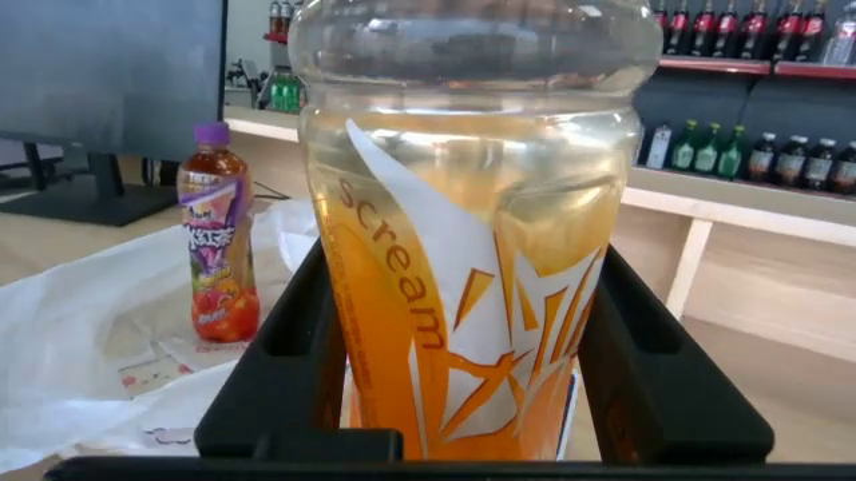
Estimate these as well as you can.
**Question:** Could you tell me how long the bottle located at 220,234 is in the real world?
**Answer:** 216 mm.

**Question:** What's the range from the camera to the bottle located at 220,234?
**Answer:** 404 mm.

